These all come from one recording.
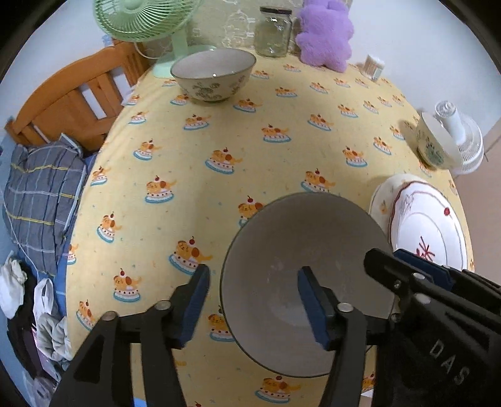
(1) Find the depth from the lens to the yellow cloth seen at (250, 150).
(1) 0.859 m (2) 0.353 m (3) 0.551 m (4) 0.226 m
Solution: 4
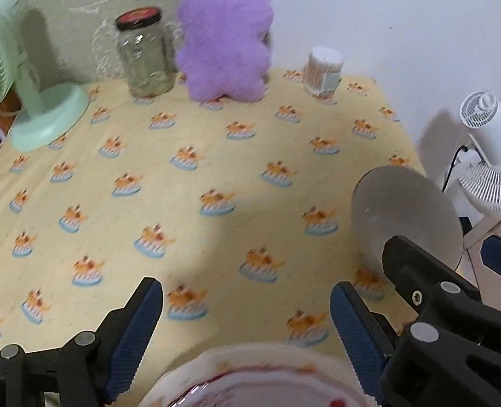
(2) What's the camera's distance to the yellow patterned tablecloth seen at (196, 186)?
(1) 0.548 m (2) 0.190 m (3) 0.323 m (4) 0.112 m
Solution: 3
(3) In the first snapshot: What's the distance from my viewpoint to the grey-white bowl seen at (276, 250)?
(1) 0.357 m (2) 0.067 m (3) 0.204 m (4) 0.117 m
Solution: 4
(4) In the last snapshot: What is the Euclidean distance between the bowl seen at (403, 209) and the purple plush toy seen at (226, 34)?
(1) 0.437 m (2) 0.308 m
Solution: 2
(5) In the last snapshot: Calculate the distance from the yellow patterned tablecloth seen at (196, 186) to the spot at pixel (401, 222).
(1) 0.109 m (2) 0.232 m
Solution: 2
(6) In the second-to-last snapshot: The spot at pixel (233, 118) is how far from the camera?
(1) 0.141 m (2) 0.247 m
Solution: 2
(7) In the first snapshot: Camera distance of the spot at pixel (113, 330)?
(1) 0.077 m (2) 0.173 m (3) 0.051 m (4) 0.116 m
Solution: 3
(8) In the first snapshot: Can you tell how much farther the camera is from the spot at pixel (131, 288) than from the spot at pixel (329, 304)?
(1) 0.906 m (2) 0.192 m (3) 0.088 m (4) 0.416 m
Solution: 3
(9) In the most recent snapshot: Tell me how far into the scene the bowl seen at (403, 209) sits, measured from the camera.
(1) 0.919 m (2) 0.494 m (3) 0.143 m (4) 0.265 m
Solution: 4
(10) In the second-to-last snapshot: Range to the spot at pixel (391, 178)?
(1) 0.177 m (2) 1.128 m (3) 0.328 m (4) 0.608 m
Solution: 1
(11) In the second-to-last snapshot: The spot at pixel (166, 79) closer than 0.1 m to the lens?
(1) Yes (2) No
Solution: 2
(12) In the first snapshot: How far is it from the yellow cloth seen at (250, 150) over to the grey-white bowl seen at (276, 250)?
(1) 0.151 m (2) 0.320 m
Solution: 1
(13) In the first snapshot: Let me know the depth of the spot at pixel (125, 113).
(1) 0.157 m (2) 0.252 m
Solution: 2
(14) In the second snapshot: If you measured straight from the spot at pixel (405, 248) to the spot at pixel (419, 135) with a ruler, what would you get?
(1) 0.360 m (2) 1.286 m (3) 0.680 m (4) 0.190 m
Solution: 3
